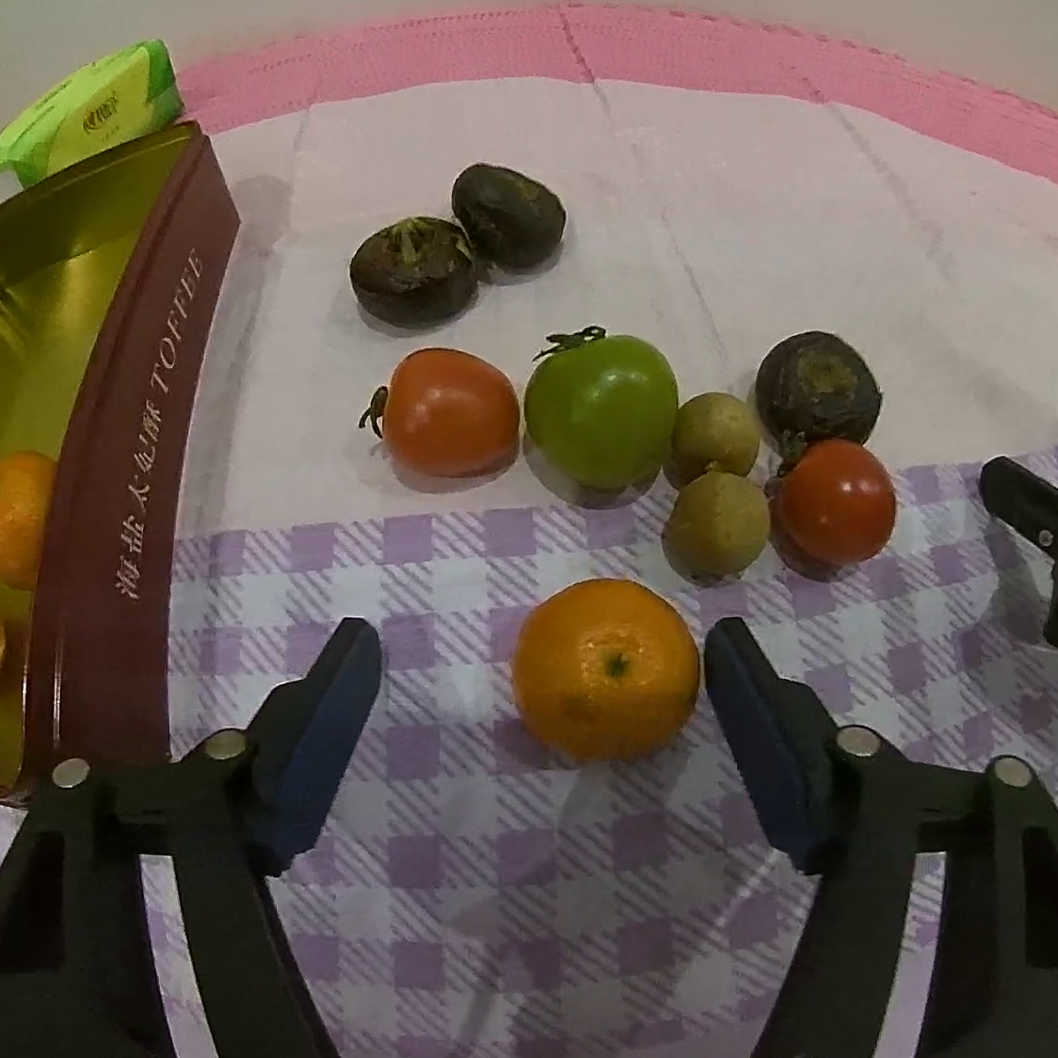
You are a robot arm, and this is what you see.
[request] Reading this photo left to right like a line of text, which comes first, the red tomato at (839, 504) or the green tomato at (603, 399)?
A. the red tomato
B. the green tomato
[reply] B
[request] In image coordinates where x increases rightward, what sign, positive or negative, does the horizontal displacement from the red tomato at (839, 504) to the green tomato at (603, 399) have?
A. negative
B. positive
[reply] A
